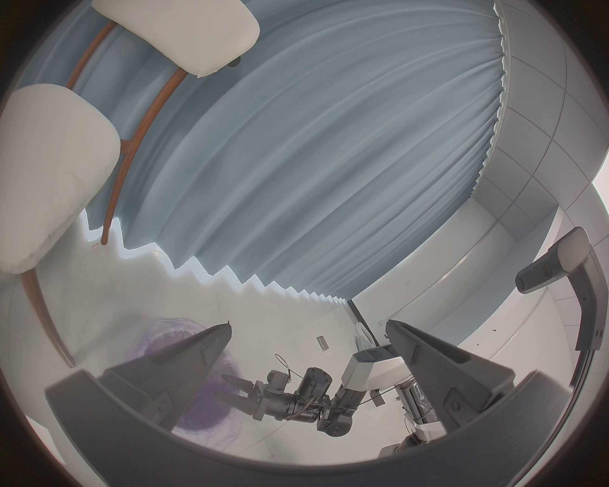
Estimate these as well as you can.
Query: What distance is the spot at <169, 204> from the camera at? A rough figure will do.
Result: Roughly 45 cm.
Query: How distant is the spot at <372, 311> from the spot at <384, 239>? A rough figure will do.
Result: Roughly 151 cm.
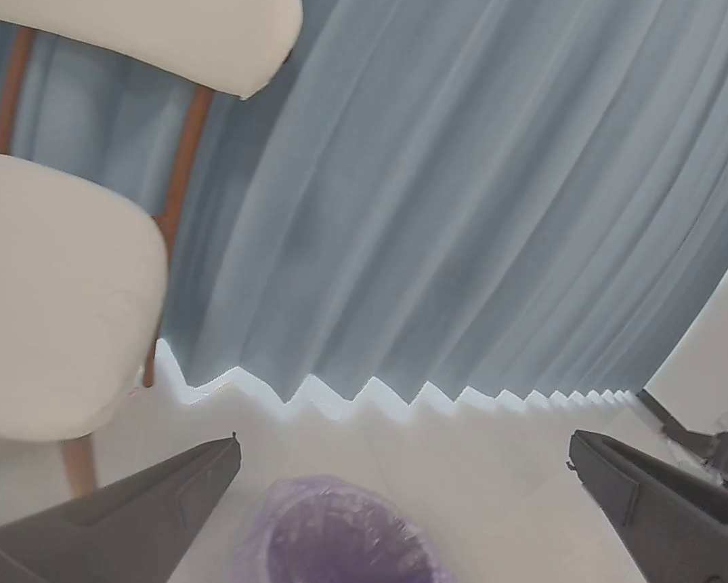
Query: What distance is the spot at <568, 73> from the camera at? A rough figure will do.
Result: Roughly 63 cm.
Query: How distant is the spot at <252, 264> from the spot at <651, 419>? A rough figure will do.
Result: Roughly 256 cm.
